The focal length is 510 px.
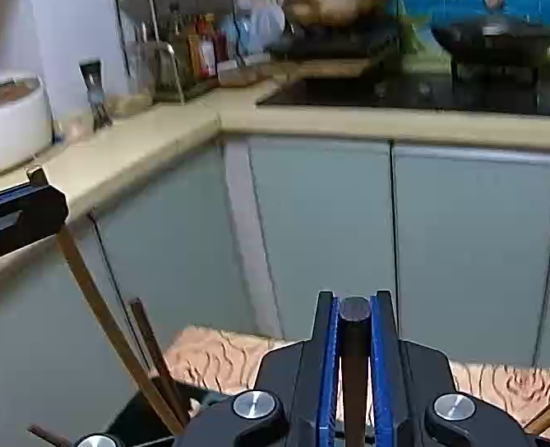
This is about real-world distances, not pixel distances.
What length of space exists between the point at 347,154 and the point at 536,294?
552mm

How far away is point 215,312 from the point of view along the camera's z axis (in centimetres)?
134.5

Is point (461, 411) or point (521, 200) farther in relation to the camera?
point (521, 200)

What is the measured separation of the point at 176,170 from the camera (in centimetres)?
114.4

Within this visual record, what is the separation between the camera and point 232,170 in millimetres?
1308

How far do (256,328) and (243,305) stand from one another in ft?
0.422

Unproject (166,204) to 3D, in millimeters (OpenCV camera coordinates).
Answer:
(-246, -41, 1129)

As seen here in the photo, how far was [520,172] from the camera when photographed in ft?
3.103

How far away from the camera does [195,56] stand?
4.834ft

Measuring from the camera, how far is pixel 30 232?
6.62 inches

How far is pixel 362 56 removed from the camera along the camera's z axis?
3.776ft

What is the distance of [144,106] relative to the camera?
138.5cm

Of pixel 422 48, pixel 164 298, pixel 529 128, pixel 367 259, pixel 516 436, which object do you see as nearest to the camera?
pixel 516 436

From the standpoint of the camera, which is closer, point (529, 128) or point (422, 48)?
point (529, 128)

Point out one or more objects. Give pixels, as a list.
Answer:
- dark chopstick [355, 427]

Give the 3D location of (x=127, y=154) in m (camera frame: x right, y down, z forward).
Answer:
(-0.320, -0.144, 1.054)

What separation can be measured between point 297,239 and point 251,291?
274mm

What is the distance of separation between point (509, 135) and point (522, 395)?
0.621 meters
